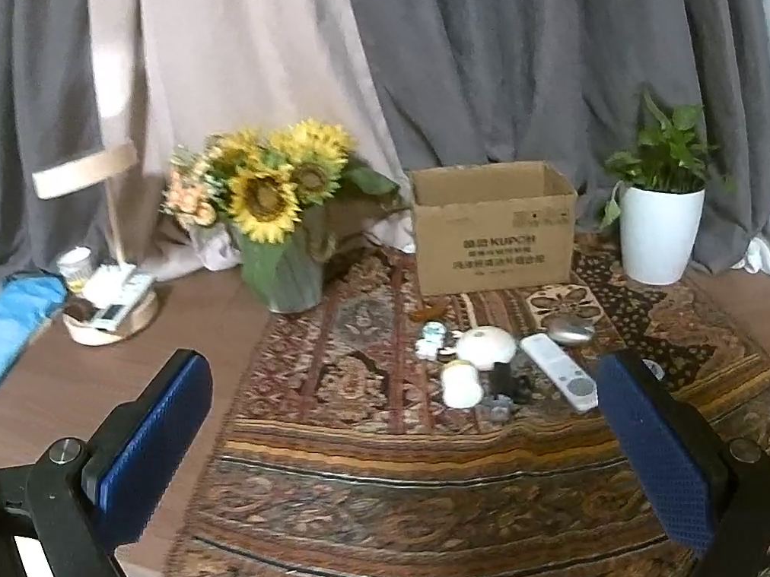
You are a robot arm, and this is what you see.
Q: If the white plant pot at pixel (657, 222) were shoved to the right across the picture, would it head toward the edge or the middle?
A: the edge
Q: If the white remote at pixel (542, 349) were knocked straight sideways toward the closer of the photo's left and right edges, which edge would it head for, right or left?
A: right
